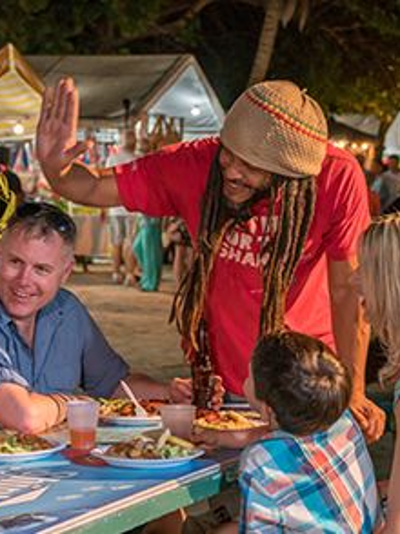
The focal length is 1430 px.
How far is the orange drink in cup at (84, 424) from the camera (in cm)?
446.9
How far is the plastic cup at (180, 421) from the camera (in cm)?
462.1
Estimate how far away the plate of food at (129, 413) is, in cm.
505.9
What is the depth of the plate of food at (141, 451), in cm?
432.4
